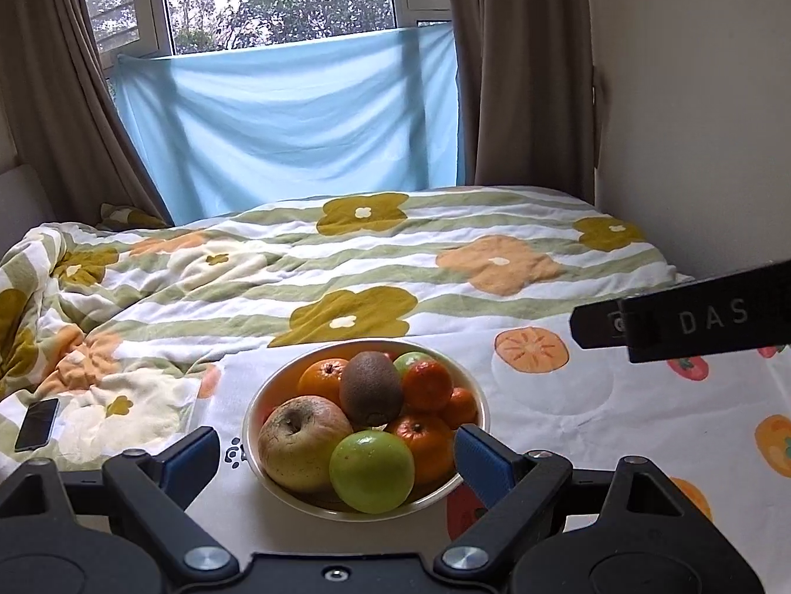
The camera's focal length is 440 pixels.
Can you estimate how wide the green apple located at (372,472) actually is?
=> A gripper closing on the green apple located at (372,472) needs an opening of about 0.054 m.
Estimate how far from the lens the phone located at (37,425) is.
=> The image puts the phone located at (37,425) at a depth of 0.677 m.
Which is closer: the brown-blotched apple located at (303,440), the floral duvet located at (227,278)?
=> When the brown-blotched apple located at (303,440) and the floral duvet located at (227,278) are compared by distance to the camera, the closer is the brown-blotched apple.
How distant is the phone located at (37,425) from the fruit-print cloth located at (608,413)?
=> From the fruit-print cloth located at (608,413) to the phone located at (37,425) it is 0.889 m.
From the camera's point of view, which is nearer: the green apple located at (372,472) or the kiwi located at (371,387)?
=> Comparing the green apple located at (372,472) with the kiwi located at (371,387), the nearer to the camera is the green apple.
